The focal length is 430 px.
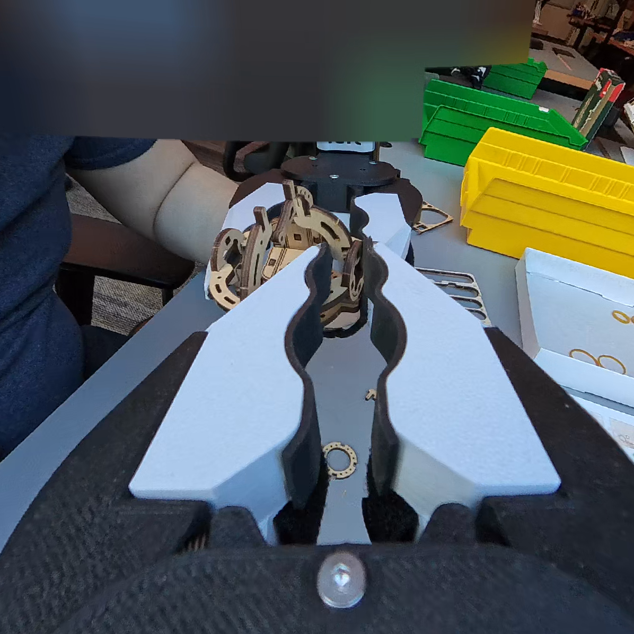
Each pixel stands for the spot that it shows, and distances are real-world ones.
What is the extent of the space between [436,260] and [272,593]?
49.5cm

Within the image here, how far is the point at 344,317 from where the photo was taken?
6.02 inches

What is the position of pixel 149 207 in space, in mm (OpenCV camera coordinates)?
(-168, -117, 445)

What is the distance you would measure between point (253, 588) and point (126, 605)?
0.046 ft

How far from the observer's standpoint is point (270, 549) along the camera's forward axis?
5.7 cm

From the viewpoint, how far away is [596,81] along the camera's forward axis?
99.9cm

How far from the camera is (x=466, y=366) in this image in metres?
0.084

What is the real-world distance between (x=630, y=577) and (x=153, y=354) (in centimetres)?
34.3

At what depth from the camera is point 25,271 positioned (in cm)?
32.7

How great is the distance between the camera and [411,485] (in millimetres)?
72

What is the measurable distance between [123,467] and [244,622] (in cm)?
3.2

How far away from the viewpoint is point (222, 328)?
9.8 cm

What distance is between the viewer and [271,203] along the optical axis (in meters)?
0.218

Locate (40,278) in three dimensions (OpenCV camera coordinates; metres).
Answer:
(-0.208, -0.034, 0.343)

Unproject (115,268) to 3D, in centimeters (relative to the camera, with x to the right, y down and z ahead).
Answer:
(-23.9, -6.5, 53.5)

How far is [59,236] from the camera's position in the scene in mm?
357
